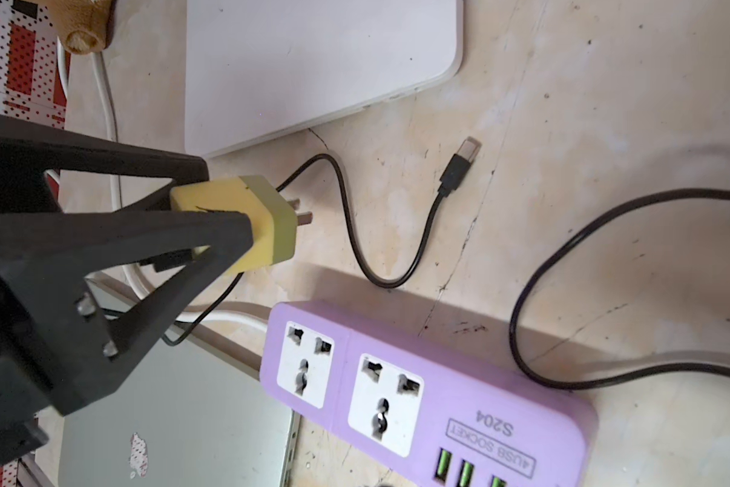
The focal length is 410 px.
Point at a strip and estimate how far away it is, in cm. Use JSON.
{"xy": [424, 414], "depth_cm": 16.9}
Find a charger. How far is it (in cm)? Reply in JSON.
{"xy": [270, 218], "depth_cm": 18.0}
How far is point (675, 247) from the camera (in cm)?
14.7
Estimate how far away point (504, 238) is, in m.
0.182
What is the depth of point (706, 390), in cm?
14.2
